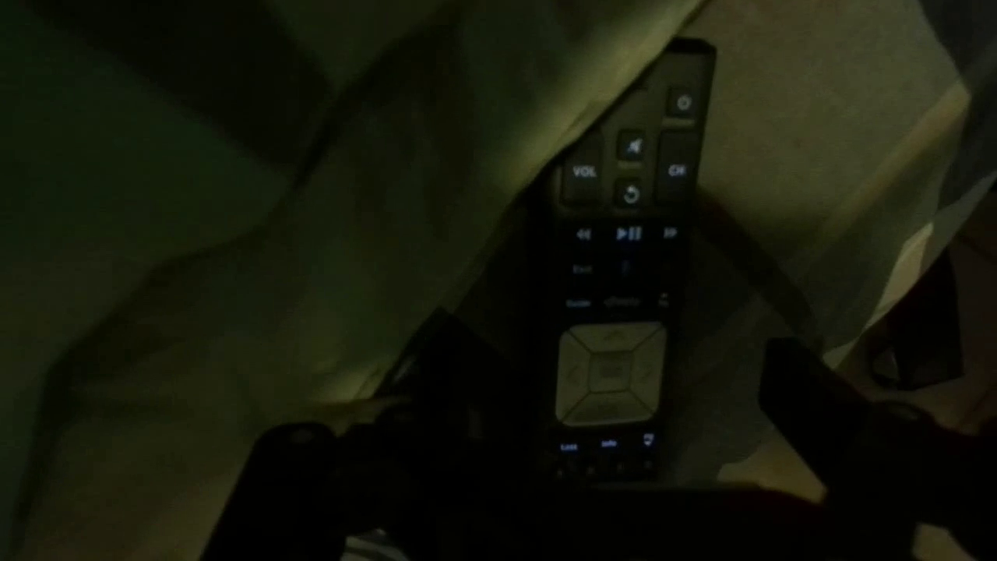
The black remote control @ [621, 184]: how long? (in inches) I'd put the black remote control @ [621, 184] at 4.5in.
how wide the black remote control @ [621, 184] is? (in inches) Roughly 1.6in.
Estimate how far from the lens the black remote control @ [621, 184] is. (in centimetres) Close to 14.6cm.
